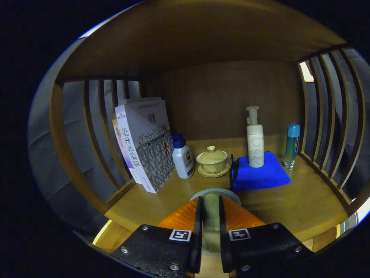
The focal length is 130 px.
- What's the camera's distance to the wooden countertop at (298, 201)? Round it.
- ~0.14 meters
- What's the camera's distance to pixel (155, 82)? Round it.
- ~0.39 meters
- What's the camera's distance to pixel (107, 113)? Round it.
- ~0.28 meters
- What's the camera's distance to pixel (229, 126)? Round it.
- ~0.36 meters
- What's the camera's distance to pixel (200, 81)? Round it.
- ~0.35 meters
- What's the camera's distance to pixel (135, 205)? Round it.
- ~0.26 meters
